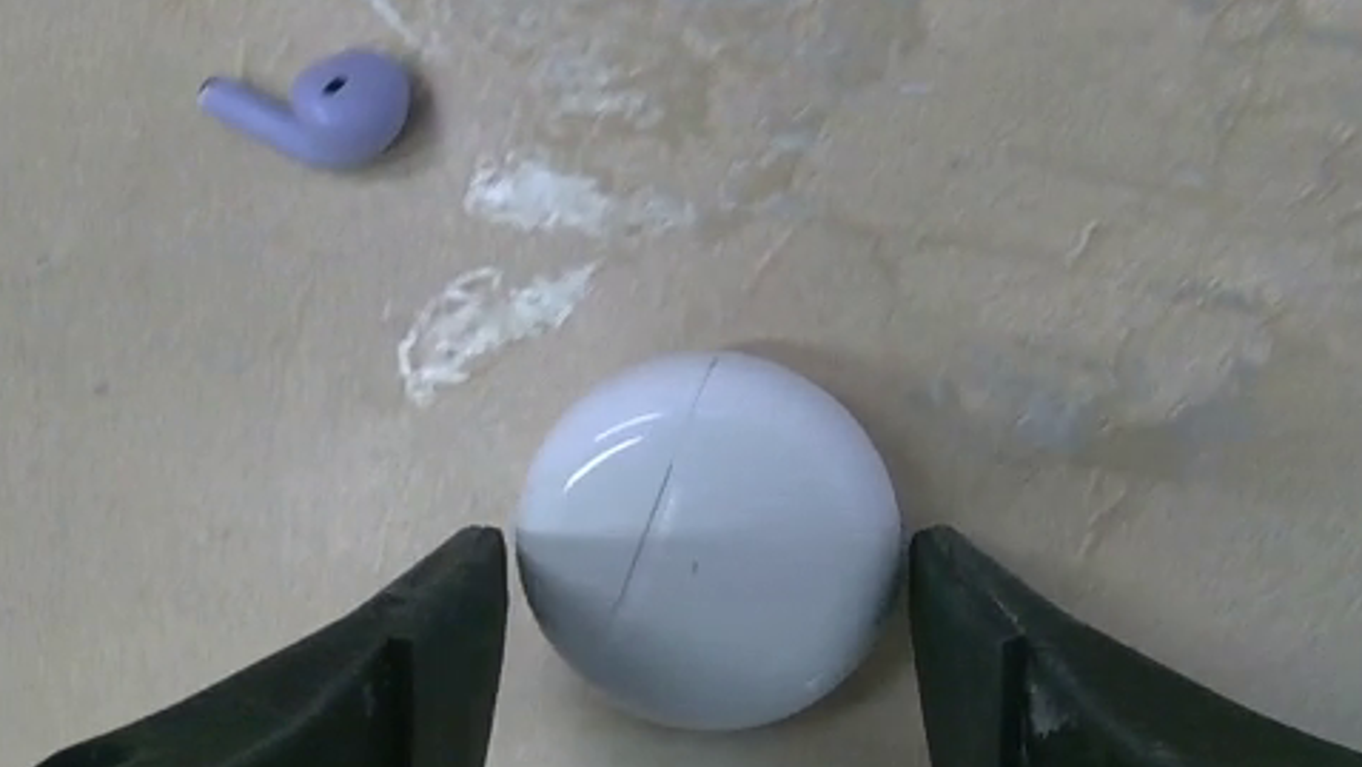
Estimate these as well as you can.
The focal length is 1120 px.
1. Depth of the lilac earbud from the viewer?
About 6.1 inches.
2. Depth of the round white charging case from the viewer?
About 5.4 inches.
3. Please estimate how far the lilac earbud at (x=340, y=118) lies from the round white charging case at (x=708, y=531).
About 3.1 inches.
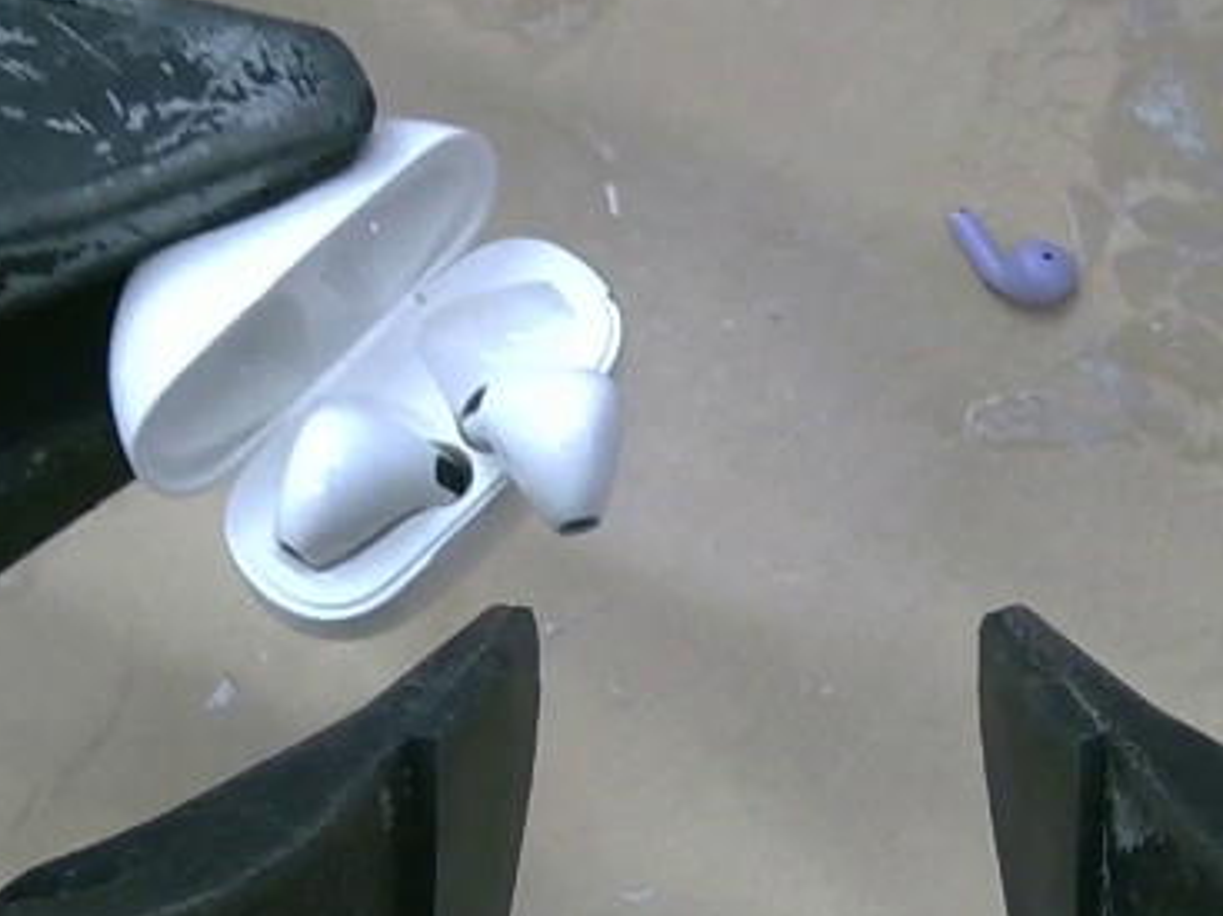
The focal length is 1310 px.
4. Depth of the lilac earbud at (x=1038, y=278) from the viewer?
About 11.9 inches.
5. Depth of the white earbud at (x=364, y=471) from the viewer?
About 5.0 inches.
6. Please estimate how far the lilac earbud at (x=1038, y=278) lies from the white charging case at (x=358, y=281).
About 8.0 inches.
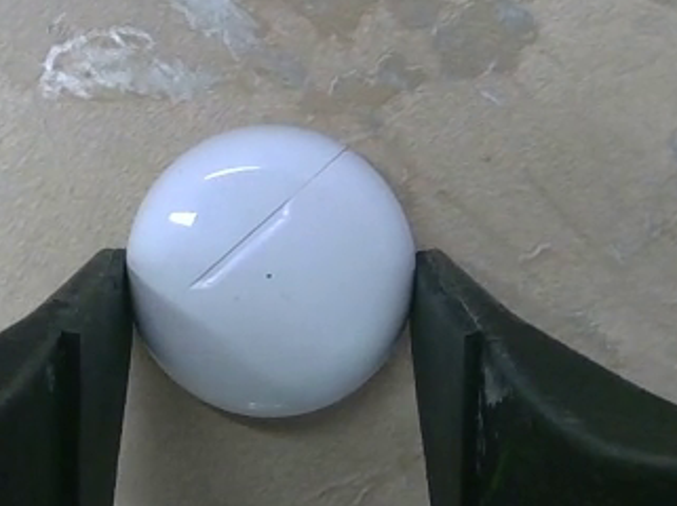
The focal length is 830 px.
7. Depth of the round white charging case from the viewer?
About 5.2 inches.
